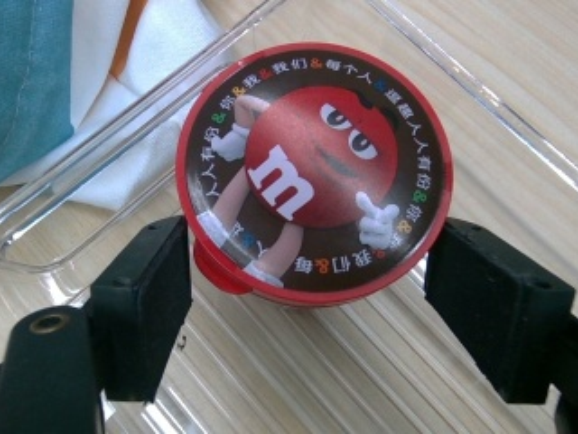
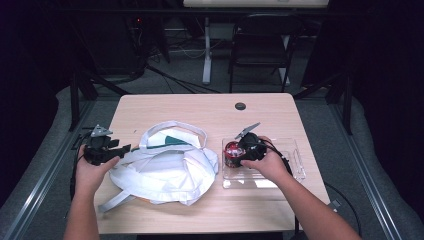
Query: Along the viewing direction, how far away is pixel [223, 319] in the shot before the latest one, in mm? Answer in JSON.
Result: {"estimate_mm": 155}
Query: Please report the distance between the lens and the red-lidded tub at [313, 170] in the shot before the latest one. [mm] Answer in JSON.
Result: {"estimate_mm": 71}
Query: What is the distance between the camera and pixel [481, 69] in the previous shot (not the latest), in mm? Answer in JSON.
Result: {"estimate_mm": 192}
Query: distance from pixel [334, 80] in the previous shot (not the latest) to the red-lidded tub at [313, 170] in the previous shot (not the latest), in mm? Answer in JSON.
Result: {"estimate_mm": 19}
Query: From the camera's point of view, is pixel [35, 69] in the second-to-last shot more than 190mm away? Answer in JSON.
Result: {"estimate": false}
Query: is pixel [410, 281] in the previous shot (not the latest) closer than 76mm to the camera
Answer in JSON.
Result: {"estimate": false}
